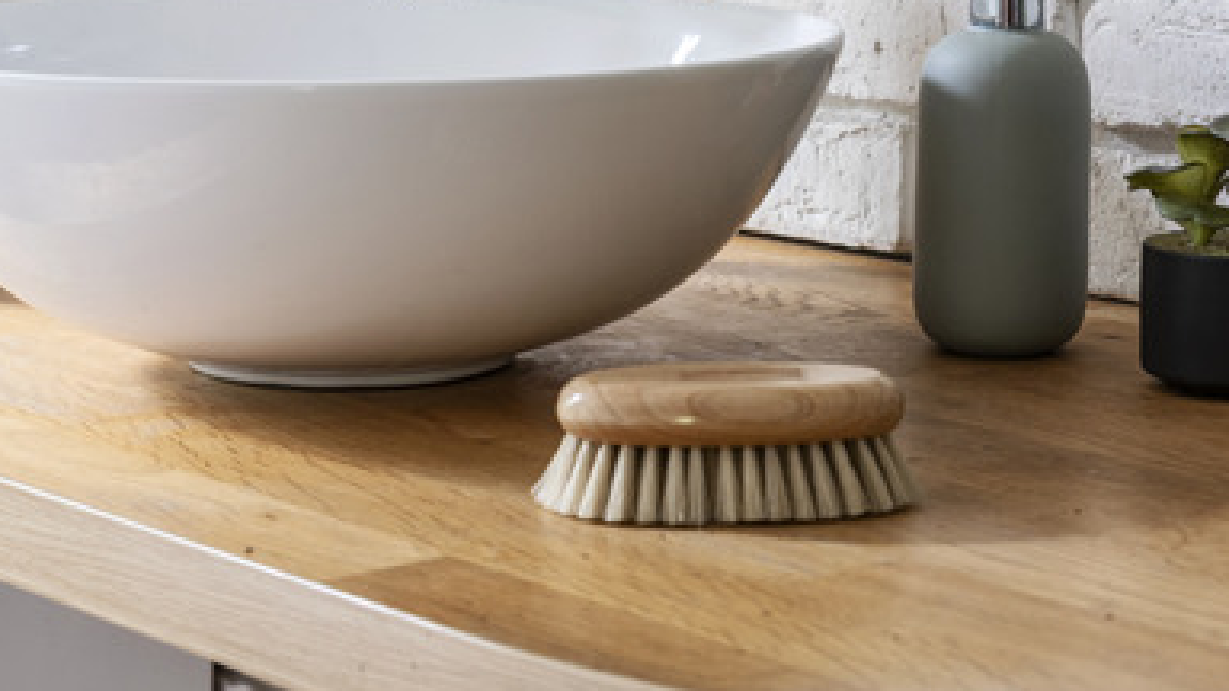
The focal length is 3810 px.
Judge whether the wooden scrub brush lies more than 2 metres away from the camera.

no

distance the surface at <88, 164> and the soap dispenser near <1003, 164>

0.38 metres

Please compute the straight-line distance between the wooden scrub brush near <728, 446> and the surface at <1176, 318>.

0.25 metres

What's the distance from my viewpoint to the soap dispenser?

1.56 metres

